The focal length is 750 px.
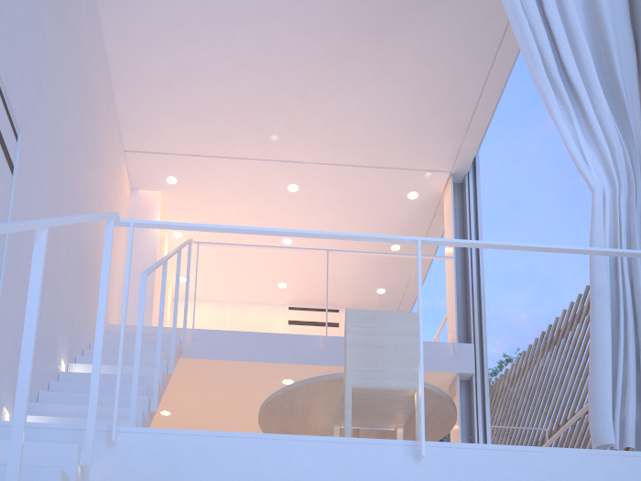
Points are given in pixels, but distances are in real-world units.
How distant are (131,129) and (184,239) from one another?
2.85 feet

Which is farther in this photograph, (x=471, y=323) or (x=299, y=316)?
(x=299, y=316)

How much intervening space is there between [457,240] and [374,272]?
337 centimetres

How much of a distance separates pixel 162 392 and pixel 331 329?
2.66 meters

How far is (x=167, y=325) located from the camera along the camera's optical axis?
5040mm

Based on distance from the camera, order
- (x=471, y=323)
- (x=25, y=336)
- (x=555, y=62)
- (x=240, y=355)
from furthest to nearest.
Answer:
(x=471, y=323)
(x=240, y=355)
(x=555, y=62)
(x=25, y=336)

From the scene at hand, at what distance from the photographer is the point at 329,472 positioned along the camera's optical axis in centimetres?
157

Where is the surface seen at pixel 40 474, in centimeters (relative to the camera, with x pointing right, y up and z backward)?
(-50, -38, -128)

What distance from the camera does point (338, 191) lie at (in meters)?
4.67

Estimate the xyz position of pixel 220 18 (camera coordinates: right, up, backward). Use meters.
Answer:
(-0.44, 0.87, -3.84)

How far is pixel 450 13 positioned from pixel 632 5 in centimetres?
128

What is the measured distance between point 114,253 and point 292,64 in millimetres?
1193

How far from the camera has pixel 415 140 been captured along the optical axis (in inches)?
173

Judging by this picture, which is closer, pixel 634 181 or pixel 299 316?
pixel 634 181

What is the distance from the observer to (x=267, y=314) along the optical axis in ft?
18.1

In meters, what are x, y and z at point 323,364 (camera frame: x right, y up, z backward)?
(0.02, -0.57, -3.81)

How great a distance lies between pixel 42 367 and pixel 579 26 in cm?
188

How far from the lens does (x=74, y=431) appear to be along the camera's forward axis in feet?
5.13

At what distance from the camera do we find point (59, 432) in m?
1.56

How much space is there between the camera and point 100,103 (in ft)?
12.4

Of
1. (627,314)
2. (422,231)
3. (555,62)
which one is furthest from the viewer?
(422,231)

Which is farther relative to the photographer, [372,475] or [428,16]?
[428,16]

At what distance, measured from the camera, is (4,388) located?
83.8 inches
